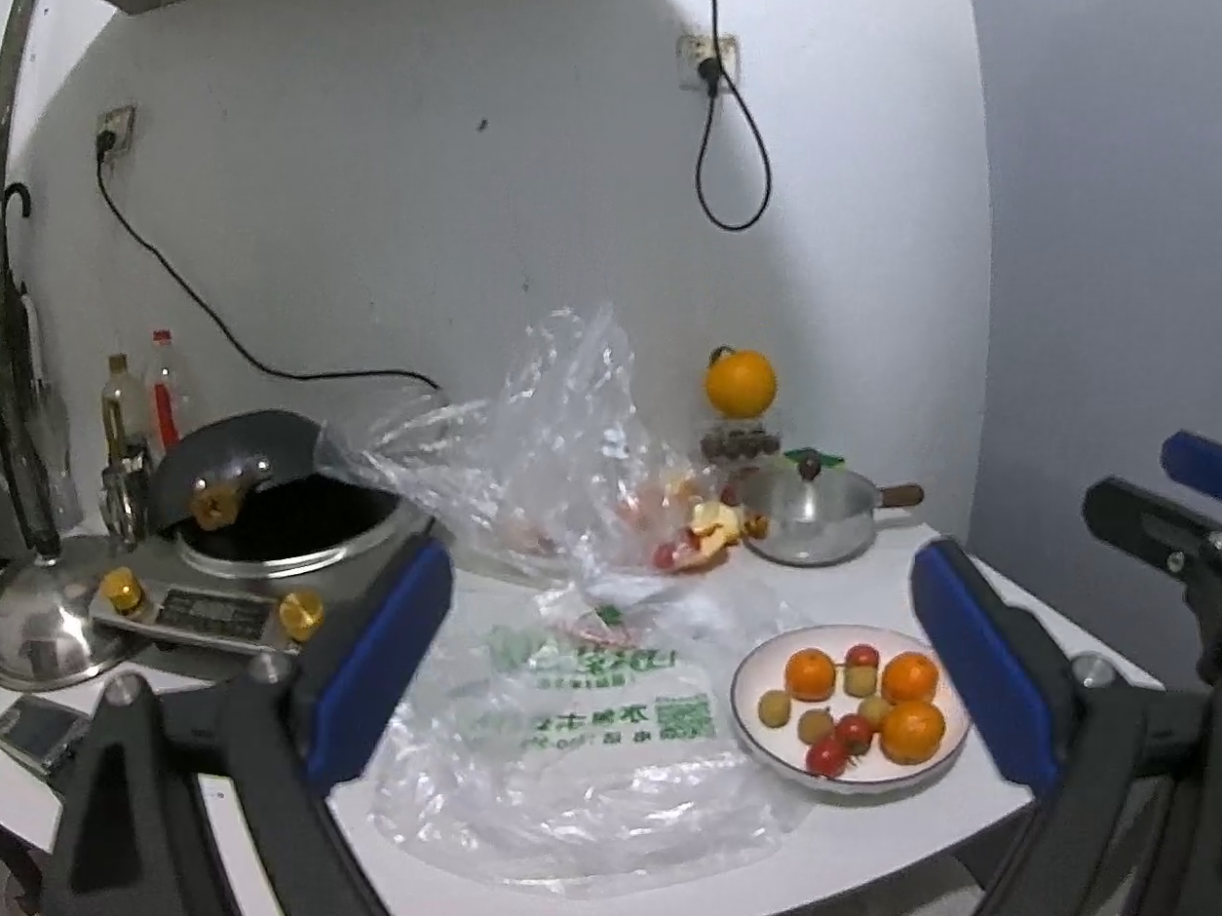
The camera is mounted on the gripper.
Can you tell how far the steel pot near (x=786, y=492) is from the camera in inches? 26.8 inches
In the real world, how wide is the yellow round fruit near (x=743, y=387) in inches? 3.7 inches
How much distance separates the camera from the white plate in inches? 13.7 inches
